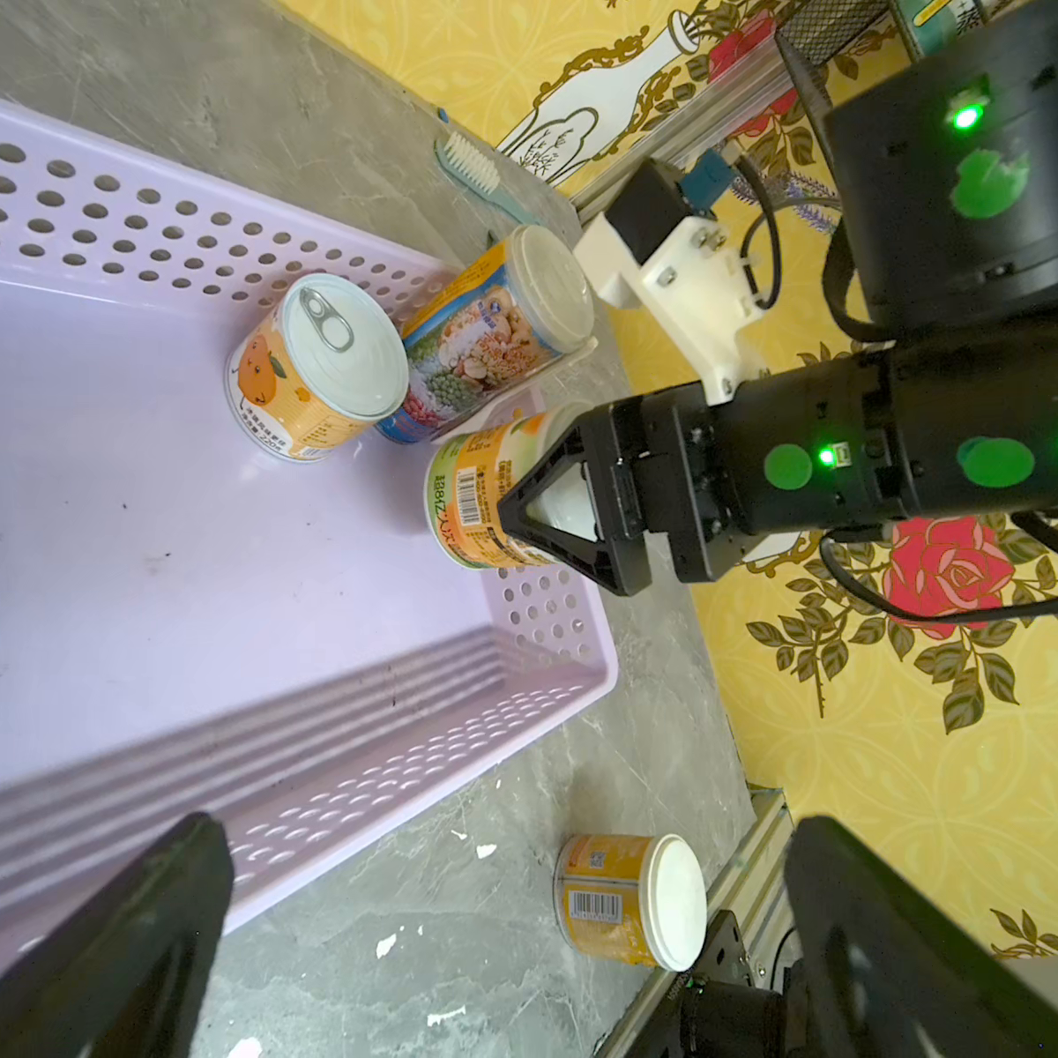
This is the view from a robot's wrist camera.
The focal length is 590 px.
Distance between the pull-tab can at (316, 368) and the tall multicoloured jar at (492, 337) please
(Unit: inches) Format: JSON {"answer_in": 3.7}
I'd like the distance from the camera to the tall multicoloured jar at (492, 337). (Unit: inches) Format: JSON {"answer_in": 12.5}
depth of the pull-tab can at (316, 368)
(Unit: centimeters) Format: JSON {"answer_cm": 28.6}
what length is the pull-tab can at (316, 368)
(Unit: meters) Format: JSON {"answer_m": 0.095}
